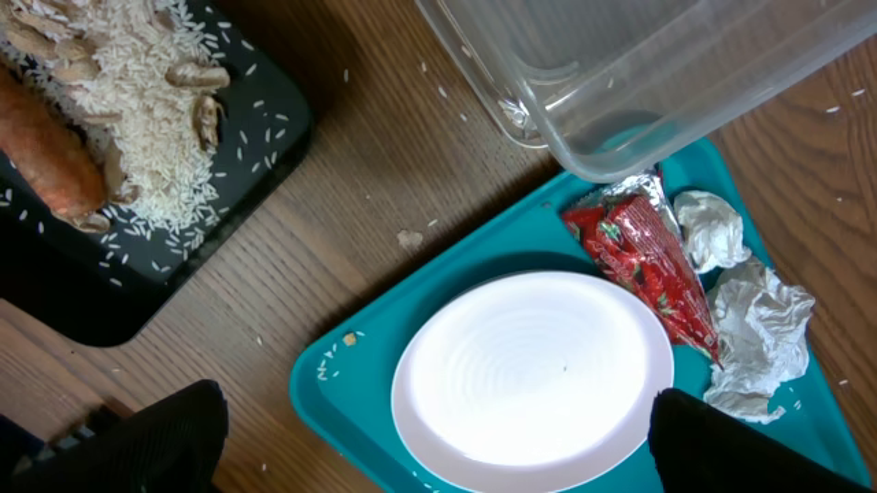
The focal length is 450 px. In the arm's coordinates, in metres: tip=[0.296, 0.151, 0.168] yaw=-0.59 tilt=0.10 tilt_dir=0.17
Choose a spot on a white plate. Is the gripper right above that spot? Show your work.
White plate: pixel (535, 370)
Spot straight below the gripper: (416, 191)
Error right in the image ≈ 0.078 m
Error up in the image ≈ -0.124 m
Image right, in the arm's axes = (cos(yaw), sin(yaw)) = (cos(-0.59), sin(-0.59)) = (0.831, -0.556)
Image up, in the arm's axes = (-sin(yaw), cos(yaw)) = (0.556, 0.831)
Move = error right · image right + error up · image up = 0.078 · (0.831, -0.556) + (-0.124) · (0.556, 0.831) = (-0.004, -0.146) m
Target = tip + move = (0.296, 0.151) + (-0.004, -0.146) = (0.292, 0.005) m
Length of the move = √((-0.004)² + (-0.146)²) = 0.146 m
Lined up (within 0.02 m)? 0.146 ≥ 0.02, so no
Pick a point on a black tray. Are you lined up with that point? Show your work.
Black tray: pixel (56, 282)
Spot straight below the gripper: (416, 191)
Error right in the image ≈ -0.204 m
Error up in the image ≈ -0.045 m
Image right, in the arm's axes = (cos(yaw), sin(yaw)) = (cos(-0.59), sin(-0.59)) = (0.831, -0.556)
Image up, in the arm's axes = (-sin(yaw), cos(yaw)) = (0.556, 0.831)
Move = error right · image right + error up · image up = -0.204 · (0.831, -0.556) + (-0.045) · (0.556, 0.831) = (-0.195, 0.076) m
Target = tip + move = (0.296, 0.151) + (-0.195, 0.076) = (0.101, 0.227) m
Length of the move = √((-0.195)² + 0.076²) = 0.209 m
Lined up (within 0.02 m)? 0.209 ≥ 0.02, so no
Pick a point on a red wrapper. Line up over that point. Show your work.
Red wrapper: pixel (617, 223)
Spot straight below the gripper: (416, 191)
Error right in the image ≈ 0.108 m
Error up in the image ≈ -0.012 m
Image right, in the arm's axes = (cos(yaw), sin(yaw)) = (cos(-0.59), sin(-0.59)) = (0.831, -0.556)
Image up, in the arm's axes = (-sin(yaw), cos(yaw)) = (0.556, 0.831)
Move = error right · image right + error up · image up = 0.108 · (0.831, -0.556) + (-0.012) · (0.556, 0.831) = (0.083, -0.070) m
Target = tip + move = (0.296, 0.151) + (0.083, -0.070) = (0.379, 0.081) m
Length of the move = √(0.083² + (-0.070)²) = 0.109 m
Lined up already (within 0.02 m)? 0.109 ≥ 0.02, so no
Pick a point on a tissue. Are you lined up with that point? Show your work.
Tissue: pixel (710, 221)
Spot straight below the gripper: (416, 191)
Error right in the image ≈ 0.161 m
Error up in the image ≈ -0.011 m
Image right, in the arm's axes = (cos(yaw), sin(yaw)) = (cos(-0.59), sin(-0.59)) = (0.831, -0.556)
Image up, in the arm's axes = (-sin(yaw), cos(yaw)) = (0.556, 0.831)
Move = error right · image right + error up · image up = 0.161 · (0.831, -0.556) + (-0.011) · (0.556, 0.831) = (0.128, -0.099) m
Target = tip + move = (0.296, 0.151) + (0.128, -0.099) = (0.424, 0.052) m
Length of the move = √(0.128² + (-0.099)²) = 0.162 m
Lined up (within 0.02 m)? 0.162 ≥ 0.02, so no
